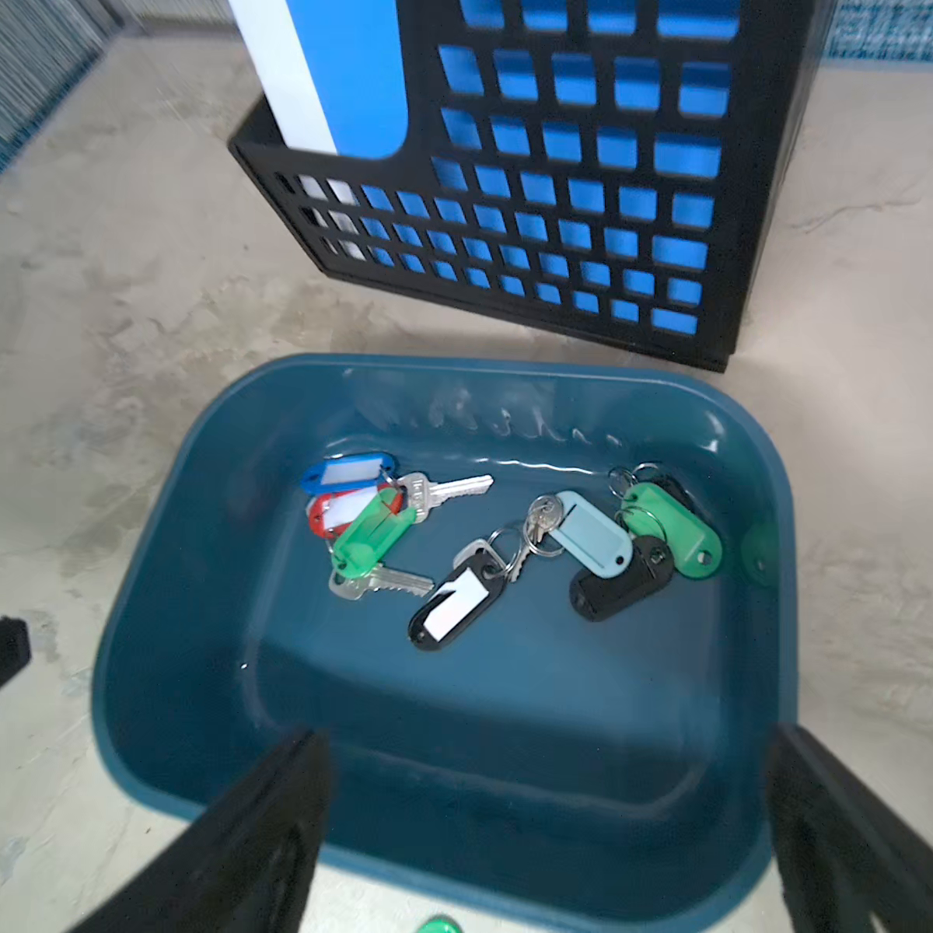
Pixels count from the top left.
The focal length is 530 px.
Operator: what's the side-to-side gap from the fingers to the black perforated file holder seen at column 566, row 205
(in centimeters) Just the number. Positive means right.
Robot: 0.7
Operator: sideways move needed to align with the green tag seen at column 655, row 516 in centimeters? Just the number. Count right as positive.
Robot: 4.8
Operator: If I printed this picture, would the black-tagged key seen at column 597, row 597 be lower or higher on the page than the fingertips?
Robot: Higher
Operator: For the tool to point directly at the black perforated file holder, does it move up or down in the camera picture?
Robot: up
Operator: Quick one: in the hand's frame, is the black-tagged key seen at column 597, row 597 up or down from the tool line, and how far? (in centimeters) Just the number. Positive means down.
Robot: 6.7
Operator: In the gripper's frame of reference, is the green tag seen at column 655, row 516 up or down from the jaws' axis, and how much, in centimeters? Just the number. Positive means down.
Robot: 3.8
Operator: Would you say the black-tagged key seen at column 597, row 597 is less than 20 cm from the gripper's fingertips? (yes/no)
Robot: Yes
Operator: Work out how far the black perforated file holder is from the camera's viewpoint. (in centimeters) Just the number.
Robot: 21.6
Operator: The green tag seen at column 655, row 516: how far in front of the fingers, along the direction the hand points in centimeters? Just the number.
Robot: 13.8
